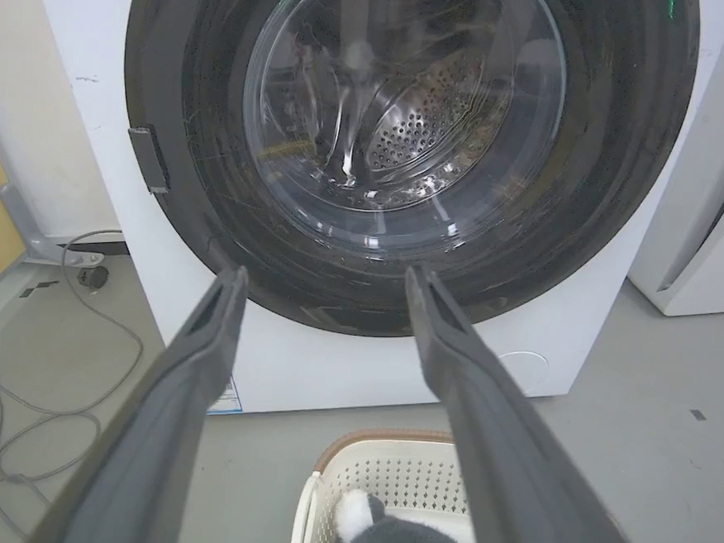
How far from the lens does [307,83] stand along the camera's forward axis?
393 mm

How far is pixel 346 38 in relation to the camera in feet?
1.221

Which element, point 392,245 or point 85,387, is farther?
point 85,387

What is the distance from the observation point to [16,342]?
82.3 centimetres

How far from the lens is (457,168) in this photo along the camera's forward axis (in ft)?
1.557

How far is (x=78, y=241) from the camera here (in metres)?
1.015

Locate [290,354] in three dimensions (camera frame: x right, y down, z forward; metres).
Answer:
(-0.104, 0.118, 0.574)

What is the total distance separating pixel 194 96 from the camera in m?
0.339

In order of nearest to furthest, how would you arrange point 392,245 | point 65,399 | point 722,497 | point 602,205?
point 602,205 < point 392,245 < point 722,497 < point 65,399

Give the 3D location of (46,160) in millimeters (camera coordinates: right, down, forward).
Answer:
(-753, -263, 887)

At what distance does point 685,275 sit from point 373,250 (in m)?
0.684

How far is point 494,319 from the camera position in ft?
1.848

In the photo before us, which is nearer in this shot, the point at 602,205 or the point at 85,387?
the point at 602,205

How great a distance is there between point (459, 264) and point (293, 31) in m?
0.291

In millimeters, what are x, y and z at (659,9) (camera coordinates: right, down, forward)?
(231, -204, 307)

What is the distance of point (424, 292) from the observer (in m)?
0.090

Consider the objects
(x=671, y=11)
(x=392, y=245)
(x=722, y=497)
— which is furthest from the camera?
(x=722, y=497)

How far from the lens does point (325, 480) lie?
18.21 inches

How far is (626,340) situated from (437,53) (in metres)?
0.712

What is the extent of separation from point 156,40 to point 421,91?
10.13 inches

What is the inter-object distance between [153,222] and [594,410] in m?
0.733

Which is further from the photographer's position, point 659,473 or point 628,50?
point 659,473

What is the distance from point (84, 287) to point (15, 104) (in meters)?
0.445
